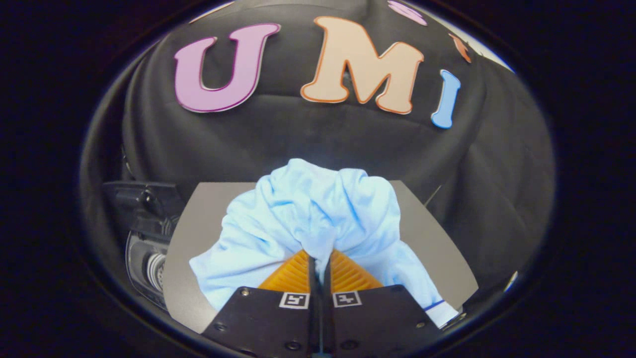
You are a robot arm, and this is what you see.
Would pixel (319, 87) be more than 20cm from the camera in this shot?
Yes.
